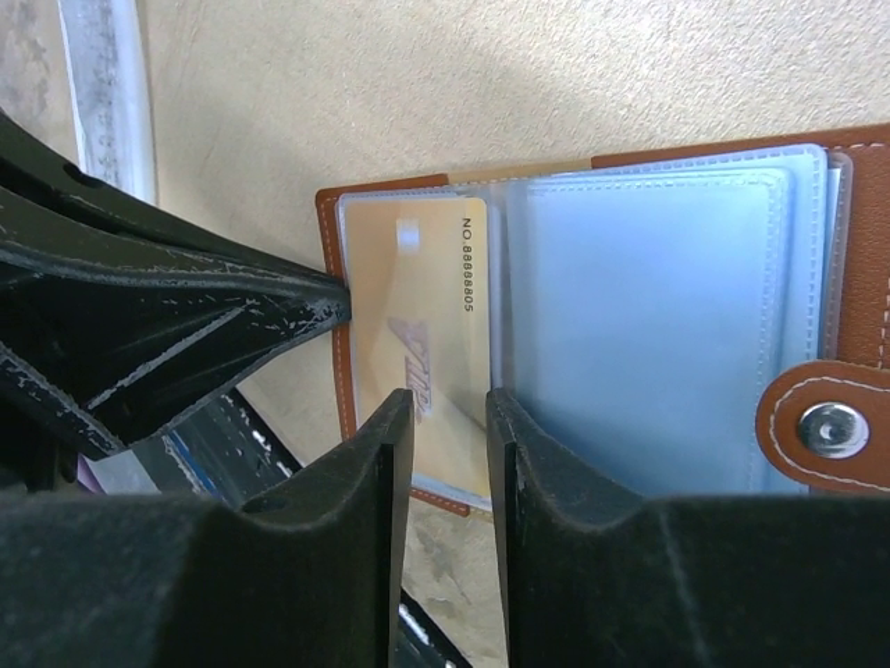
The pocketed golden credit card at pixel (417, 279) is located 3.6 centimeters from the end effector's fingertips.
